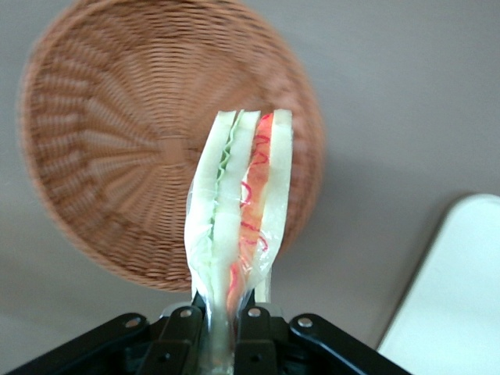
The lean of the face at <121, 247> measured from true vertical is 32 deg.
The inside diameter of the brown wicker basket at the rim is 10.9 in.
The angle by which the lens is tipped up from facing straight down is 17 deg.
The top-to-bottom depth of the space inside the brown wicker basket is 1.8 in.
